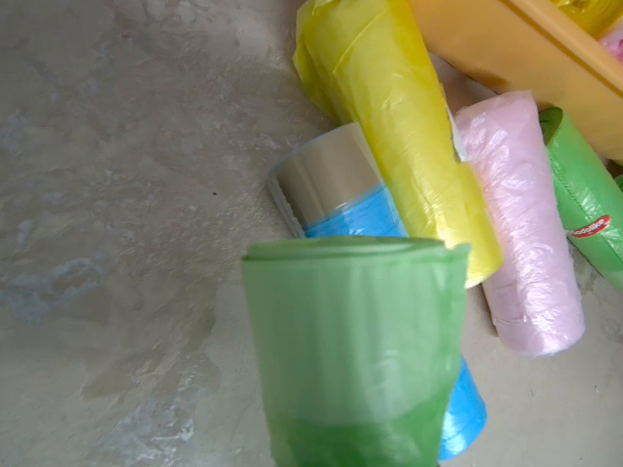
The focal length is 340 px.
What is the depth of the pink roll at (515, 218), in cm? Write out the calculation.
Actual span ≈ 13.2 cm
Edge pixels: (488, 100), (546, 354)
Span in pixels = sqrt((546 - 488)^2 + (354 - 100)^2) = 261 px
Distance = focal length * actual span / span in pixels = 340 * 13.2 / 261 = 17.2 cm
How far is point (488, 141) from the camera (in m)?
0.164
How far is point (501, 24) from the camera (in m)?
0.149
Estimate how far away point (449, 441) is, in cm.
14.9
